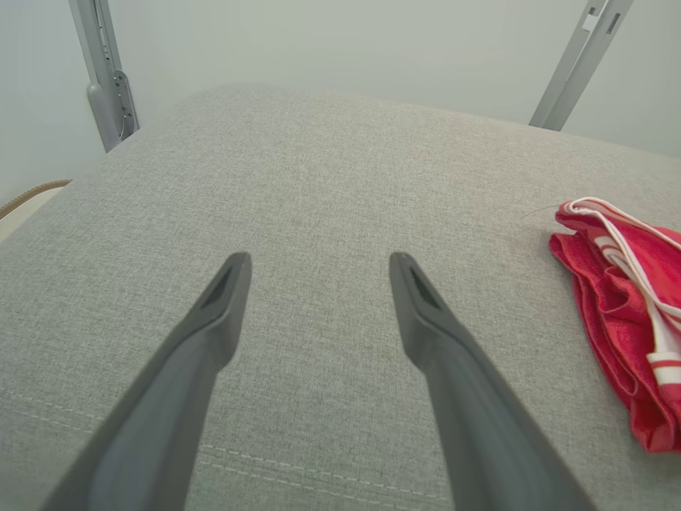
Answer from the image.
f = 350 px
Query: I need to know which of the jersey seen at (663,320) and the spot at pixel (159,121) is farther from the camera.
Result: the spot at pixel (159,121)
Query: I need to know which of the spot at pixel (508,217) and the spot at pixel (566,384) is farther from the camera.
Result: the spot at pixel (508,217)
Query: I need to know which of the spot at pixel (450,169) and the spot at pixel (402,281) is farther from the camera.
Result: the spot at pixel (450,169)
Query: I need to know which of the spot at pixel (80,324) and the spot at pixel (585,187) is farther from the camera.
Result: the spot at pixel (585,187)
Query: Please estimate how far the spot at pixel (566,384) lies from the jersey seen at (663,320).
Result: roughly 6.2 cm
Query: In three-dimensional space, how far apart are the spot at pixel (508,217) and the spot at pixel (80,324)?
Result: roughly 31.7 cm
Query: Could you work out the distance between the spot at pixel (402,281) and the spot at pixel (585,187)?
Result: roughly 34.4 cm
